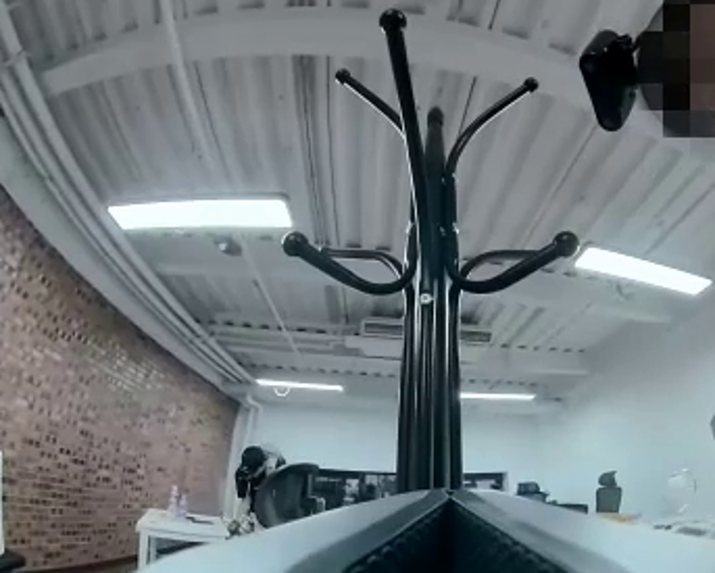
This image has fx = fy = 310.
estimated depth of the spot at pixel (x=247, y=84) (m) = 1.73
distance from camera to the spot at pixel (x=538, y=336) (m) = 3.63
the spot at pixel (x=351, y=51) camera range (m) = 1.28
